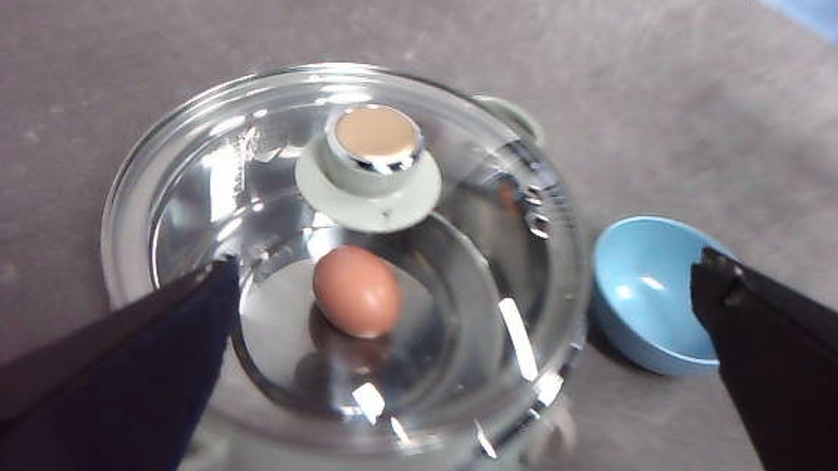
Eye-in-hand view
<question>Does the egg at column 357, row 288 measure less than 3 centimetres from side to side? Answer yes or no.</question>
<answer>No</answer>
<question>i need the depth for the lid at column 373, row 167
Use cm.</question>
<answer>Approximately 31.6 centimetres</answer>
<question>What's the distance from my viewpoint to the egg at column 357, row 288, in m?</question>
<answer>Approximately 0.387 metres</answer>
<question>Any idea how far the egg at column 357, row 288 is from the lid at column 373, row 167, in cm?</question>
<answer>Approximately 10.4 centimetres</answer>
